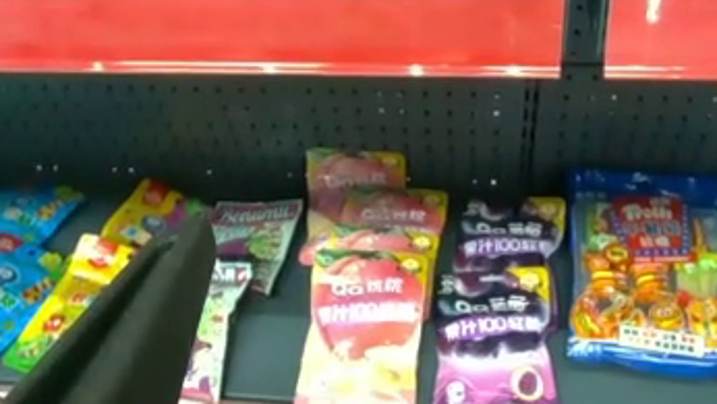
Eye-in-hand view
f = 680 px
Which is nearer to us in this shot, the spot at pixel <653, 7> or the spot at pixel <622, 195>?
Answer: The spot at pixel <653, 7>
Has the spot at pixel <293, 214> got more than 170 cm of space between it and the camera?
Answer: No
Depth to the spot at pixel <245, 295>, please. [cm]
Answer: 70.1 cm
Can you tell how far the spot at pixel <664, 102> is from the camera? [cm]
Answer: 65.3 cm
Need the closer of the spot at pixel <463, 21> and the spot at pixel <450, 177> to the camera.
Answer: The spot at pixel <463, 21>
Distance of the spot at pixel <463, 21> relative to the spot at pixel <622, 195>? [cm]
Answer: 46.4 cm
